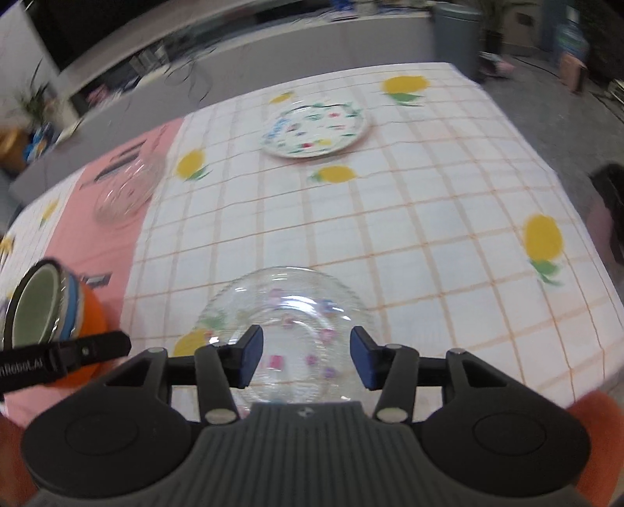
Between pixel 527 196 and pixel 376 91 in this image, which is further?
pixel 376 91

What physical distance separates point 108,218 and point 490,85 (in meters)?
1.605

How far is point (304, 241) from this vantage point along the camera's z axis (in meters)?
0.265

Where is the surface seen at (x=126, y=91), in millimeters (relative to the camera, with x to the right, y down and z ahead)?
(-1006, -947, 1170)

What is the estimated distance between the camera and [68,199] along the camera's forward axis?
17.80 inches

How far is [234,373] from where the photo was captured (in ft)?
0.303

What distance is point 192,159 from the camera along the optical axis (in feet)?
1.259

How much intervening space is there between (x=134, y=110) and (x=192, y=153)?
1.306 metres

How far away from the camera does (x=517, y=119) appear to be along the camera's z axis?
2.892 ft

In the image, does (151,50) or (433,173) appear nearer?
(433,173)

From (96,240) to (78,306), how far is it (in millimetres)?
204

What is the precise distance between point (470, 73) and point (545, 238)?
1344 mm

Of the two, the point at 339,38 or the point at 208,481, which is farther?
the point at 339,38

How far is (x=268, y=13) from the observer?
1136mm

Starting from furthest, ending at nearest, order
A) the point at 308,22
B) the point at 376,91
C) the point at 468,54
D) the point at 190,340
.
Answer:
the point at 308,22, the point at 468,54, the point at 376,91, the point at 190,340

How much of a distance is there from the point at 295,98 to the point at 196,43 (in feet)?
4.558

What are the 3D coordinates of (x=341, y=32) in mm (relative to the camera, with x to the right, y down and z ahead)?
(154, -1092, 1062)

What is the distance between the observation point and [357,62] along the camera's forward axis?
1201 millimetres

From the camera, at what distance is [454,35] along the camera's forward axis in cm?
89.3

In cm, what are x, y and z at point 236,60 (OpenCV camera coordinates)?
(-35.0, -97.8, 113.0)

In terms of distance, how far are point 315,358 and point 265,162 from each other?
0.242 m

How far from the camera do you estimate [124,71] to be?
119.6cm

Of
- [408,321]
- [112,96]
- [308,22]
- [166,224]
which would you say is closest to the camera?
[408,321]
